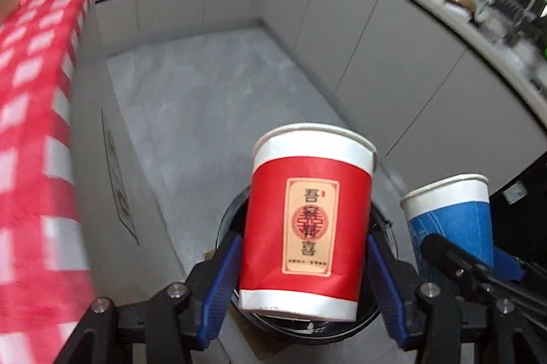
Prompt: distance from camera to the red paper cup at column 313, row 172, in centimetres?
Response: 11.1 centimetres

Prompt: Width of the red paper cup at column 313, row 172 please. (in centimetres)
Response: 5.2 centimetres

